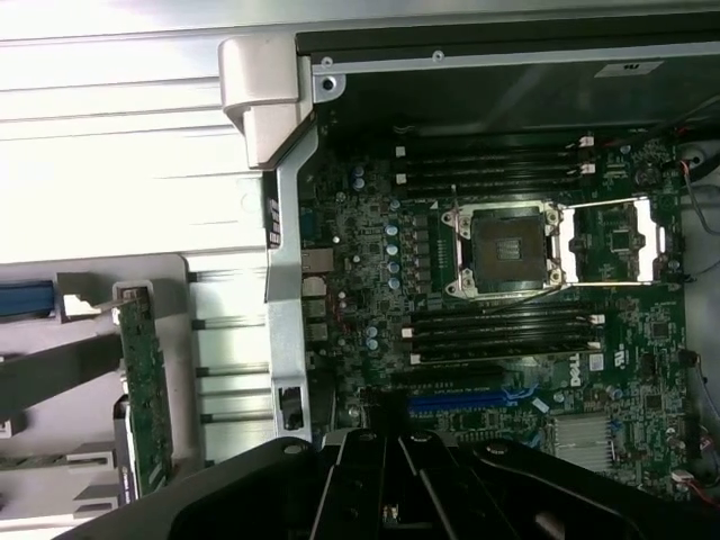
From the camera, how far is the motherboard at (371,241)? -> 35 cm
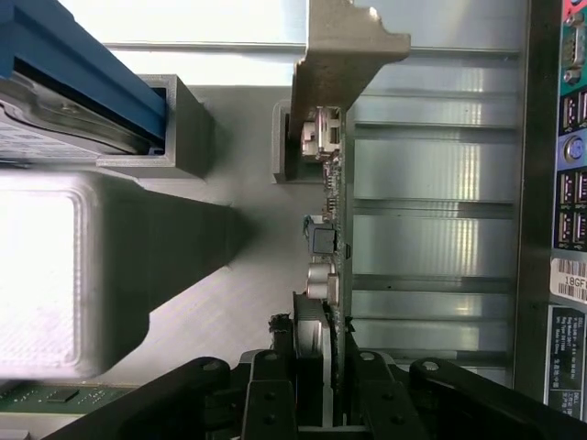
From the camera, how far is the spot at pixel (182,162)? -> 15 cm
